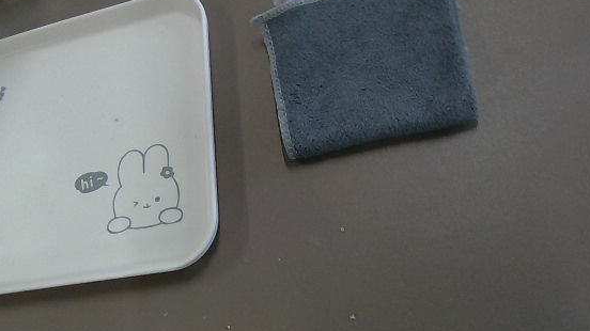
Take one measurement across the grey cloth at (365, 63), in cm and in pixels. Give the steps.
Physical size ≈ 12.3 cm
Edges: (273, 83), (462, 43)
Apparent size = √((462 − 273)² + (83 − 43)²) = 193 px
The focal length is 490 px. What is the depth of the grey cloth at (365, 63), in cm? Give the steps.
Distance from the camera = focal length × physical size ÷ apparent size = 490 × 12.3 ÷ 193 = 31.2 cm
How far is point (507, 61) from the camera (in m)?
0.309
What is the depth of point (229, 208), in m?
0.339
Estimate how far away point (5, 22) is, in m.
0.443
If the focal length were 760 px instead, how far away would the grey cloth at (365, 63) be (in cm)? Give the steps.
Distance from the camera = focal length × physical size ÷ apparent size = 760 × 12.3 ÷ 193 = 48.4 cm
